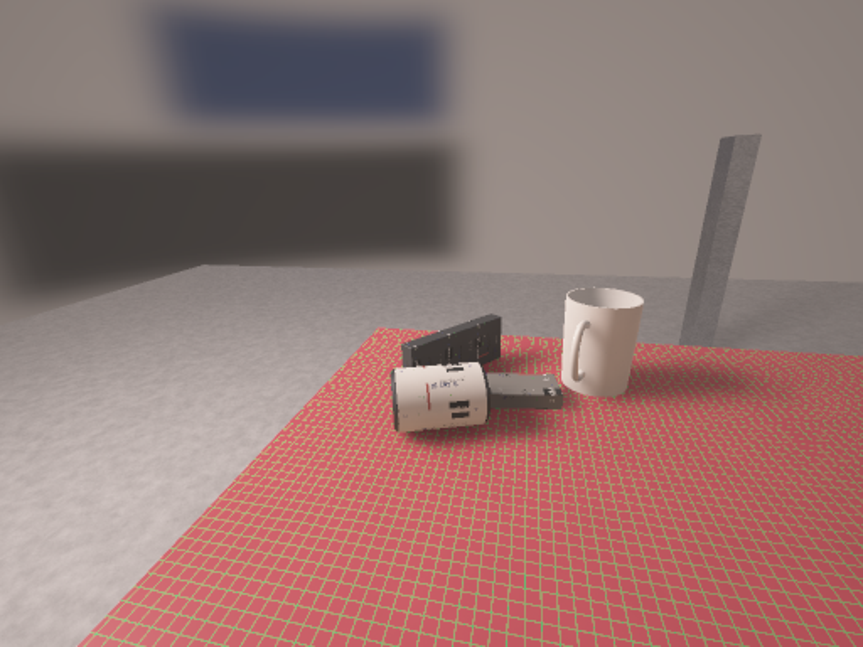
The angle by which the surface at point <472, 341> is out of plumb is 0°.
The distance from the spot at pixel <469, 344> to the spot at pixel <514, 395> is 0.120m.
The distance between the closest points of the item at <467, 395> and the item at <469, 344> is 0.032m.
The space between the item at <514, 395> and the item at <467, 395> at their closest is 0.012m.
